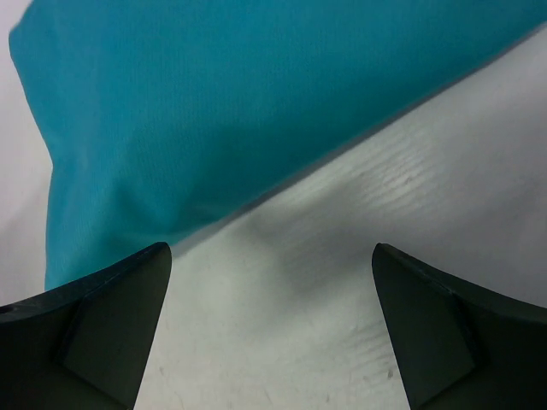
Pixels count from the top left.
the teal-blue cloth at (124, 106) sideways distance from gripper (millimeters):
61 to the left
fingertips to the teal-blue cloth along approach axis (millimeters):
44
